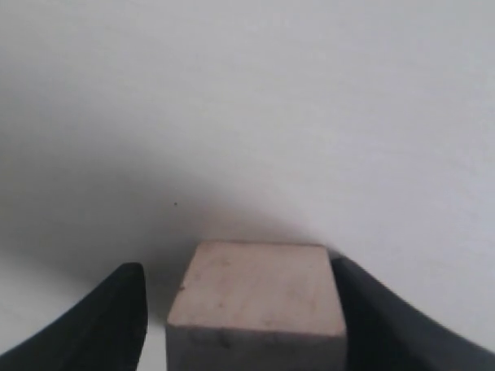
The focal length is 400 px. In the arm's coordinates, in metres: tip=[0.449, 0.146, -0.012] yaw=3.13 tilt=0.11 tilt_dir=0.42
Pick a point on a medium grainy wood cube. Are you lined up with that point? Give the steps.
Medium grainy wood cube: at (256, 323)
Going straight down, the gripper lands at: (238, 292)
Offset right in the picture ≈ 0.006 m
Offset up in the picture ≈ 0.016 m, ignoring height (the point only appears below the landing spot because of the viewpoint)
Picture right, in the arm's axes = (cos(yaw), sin(yaw)) = (cos(3.13), sin(3.13)) = (-1.000, 0.012)
Picture up, in the arm's axes = (-sin(yaw), cos(yaw)) = (-0.012, -1.000)
Move = offset right × picture right + offset up × picture up = 0.006 × (-1.000, 0.012) + 0.016 × (-0.012, -1.000) = (-0.006, -0.016) m
Goal = tip + move = (0.449, 0.146) + (-0.006, -0.016) = (0.443, 0.130) m
Length of the move = √((-0.006)² + (-0.016)²) = 0.017 m
Lined up (within 0.02 m)? 0.017 < 0.02, so yes
